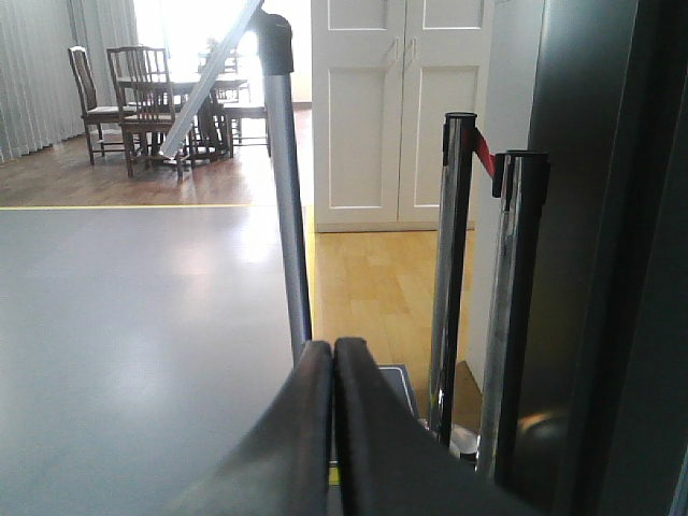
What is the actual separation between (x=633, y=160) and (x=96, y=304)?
7.282 feet

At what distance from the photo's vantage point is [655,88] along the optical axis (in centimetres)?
25.5

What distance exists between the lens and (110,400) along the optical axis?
1588 mm

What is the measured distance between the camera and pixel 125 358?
1792 millimetres

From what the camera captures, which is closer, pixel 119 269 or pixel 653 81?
pixel 653 81

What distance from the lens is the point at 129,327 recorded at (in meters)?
1.988

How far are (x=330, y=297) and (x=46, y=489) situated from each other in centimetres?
111.1

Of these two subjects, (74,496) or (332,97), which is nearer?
(74,496)

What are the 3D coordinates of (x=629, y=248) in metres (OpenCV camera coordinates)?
(0.153, 0.007, 0.279)

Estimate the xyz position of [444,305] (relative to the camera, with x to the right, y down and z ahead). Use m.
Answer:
(0.234, 0.149, 1.133)

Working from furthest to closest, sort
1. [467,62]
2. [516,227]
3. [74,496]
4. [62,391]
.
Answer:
[467,62] > [62,391] > [74,496] > [516,227]

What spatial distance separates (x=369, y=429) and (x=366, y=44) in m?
2.515

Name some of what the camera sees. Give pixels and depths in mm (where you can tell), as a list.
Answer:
- table (185, 86)
- dark glossy panel (613, 238): 286 mm

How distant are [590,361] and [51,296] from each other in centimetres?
237.9

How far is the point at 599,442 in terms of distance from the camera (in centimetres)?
31.2

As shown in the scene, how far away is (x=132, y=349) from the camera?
1.841 metres

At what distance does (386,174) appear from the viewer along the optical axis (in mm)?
2634

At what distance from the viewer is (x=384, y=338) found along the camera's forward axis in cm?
179.4
